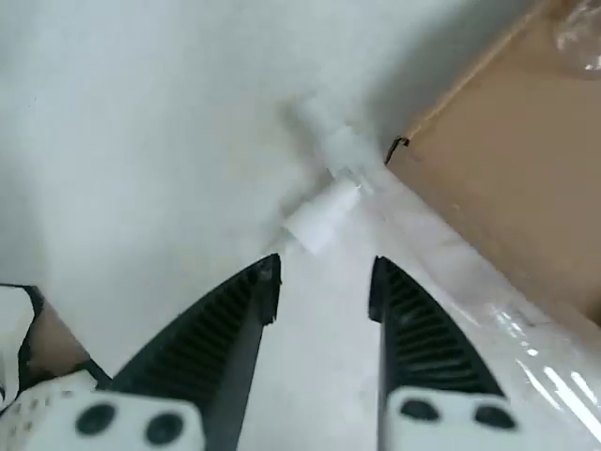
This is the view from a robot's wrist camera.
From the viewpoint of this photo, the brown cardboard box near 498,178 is 225 millimetres away.
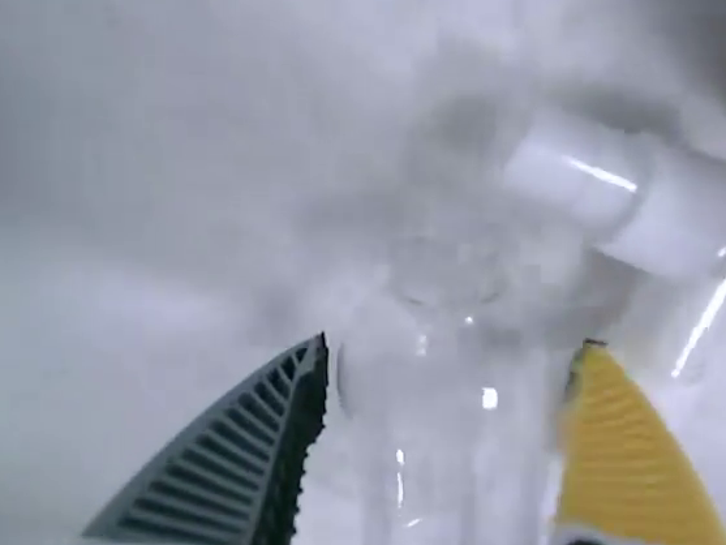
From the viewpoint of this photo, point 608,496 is 88 millimetres away.
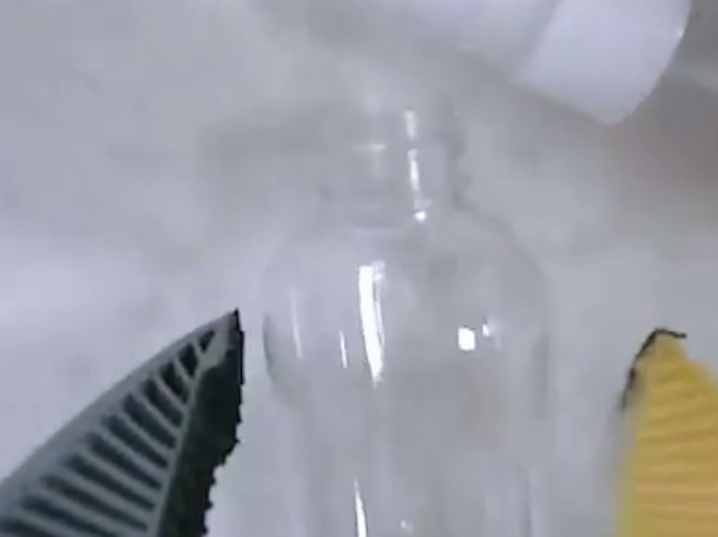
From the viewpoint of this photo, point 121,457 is 97 millimetres away.
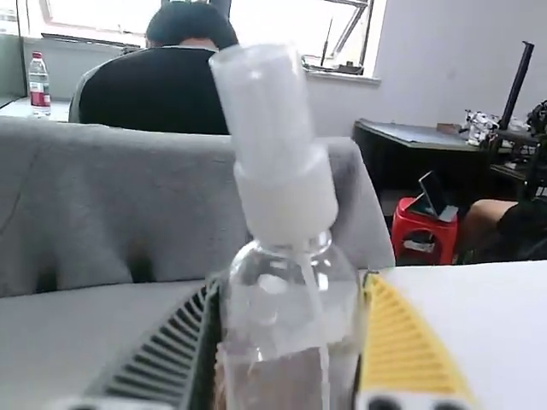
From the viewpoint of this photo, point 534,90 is 2286 millimetres away.
